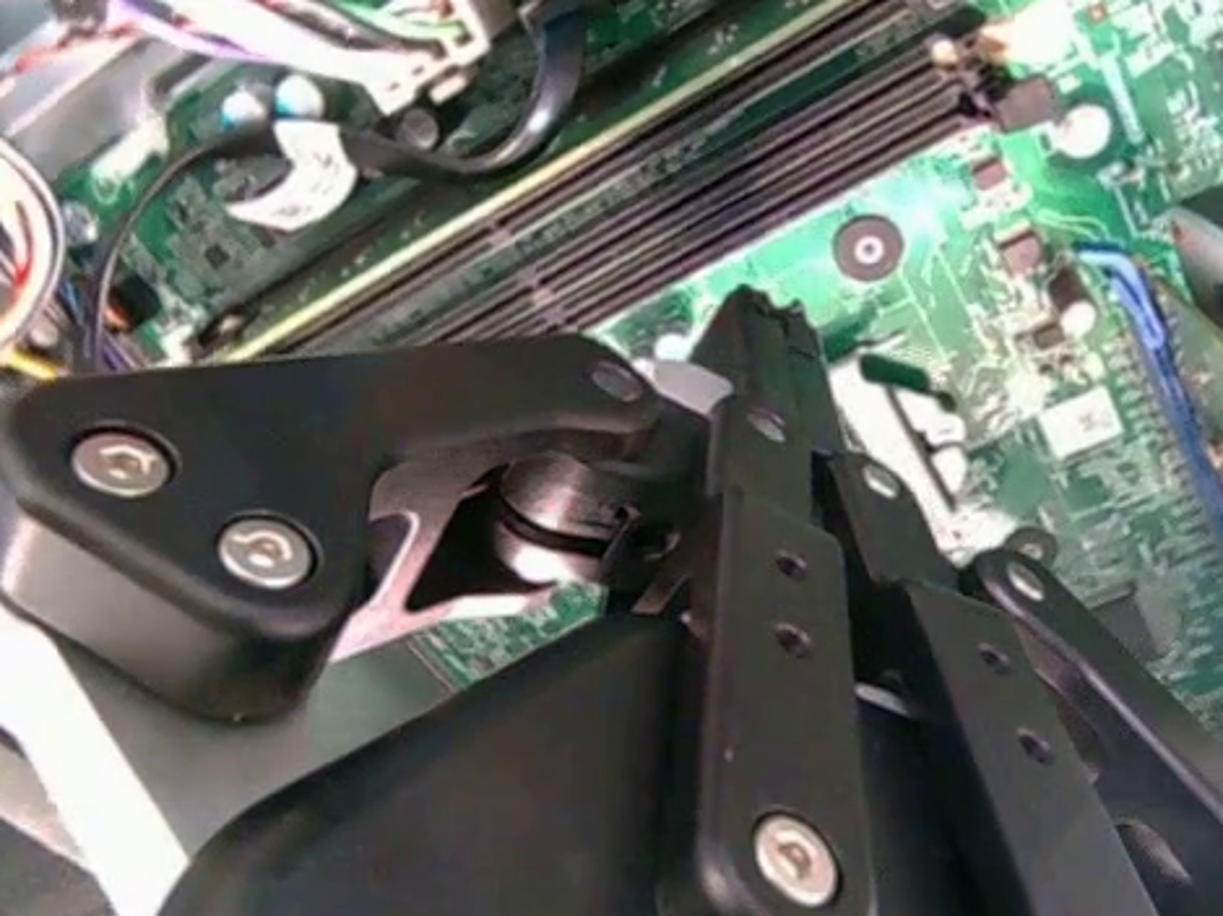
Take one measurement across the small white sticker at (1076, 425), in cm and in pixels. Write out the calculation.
Real size ≈ 1.3 cm
Opposite edges: (1048, 438), (1115, 410)
Apparent size = √((1115 − 1048)² + (438 − 410)²) = 73 px
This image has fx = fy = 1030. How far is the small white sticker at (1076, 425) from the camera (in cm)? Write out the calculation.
Depth = focal length × real size / apparent size = 1030 × 1.3 / 73 = 18.3 cm
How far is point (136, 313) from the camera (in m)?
0.183
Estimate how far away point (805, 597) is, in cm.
8.9
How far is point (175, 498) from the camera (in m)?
0.073
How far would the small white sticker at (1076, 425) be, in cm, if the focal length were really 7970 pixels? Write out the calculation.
Depth = focal length × real size / apparent size = 7970 × 1.3 / 73 = 141.9 cm
